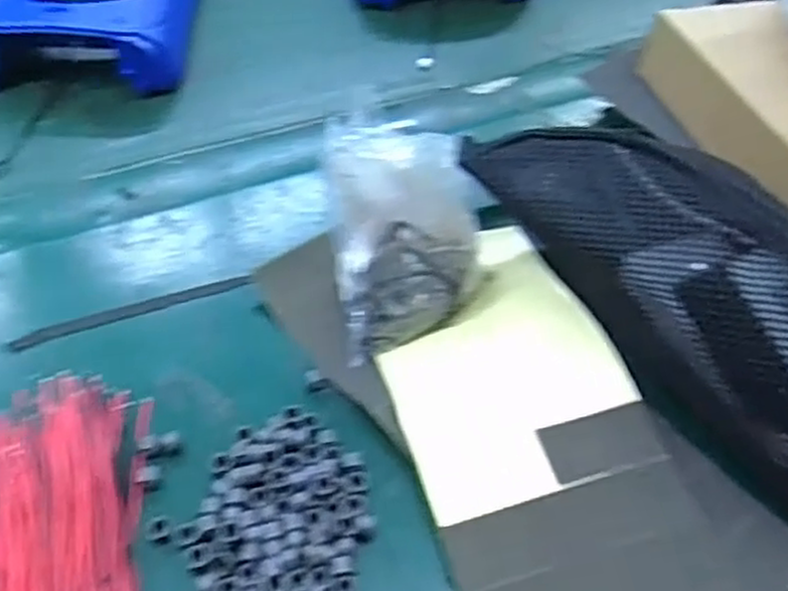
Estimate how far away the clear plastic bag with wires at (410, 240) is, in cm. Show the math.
Opposite edges: (339, 118), (366, 364)
Actual size ≈ 14.2 cm
Size in the image = √((366 - 339)² + (364 - 118)²) = 247 px
Focal length ≈ 780 px
Depth = focal length · actual size / size in the image = 780 · 14.2 / 247 = 44.8 cm
